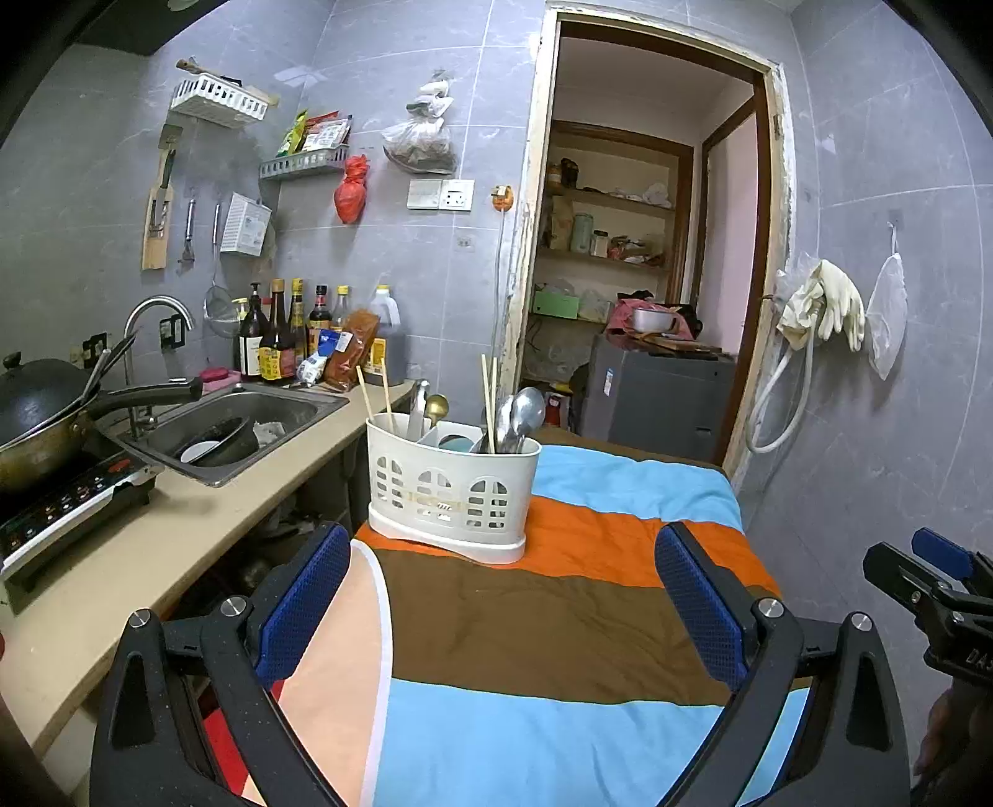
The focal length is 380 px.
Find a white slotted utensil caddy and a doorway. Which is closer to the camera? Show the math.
White slotted utensil caddy: pixel (460, 503), depth ≈ 37.1 cm
Doorway: pixel (650, 116), depth ≈ 159.5 cm
Depths: 37.1 < 159.5
Closer: white slotted utensil caddy
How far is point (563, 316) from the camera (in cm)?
202.8
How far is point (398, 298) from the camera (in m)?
0.956
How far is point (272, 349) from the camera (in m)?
0.807
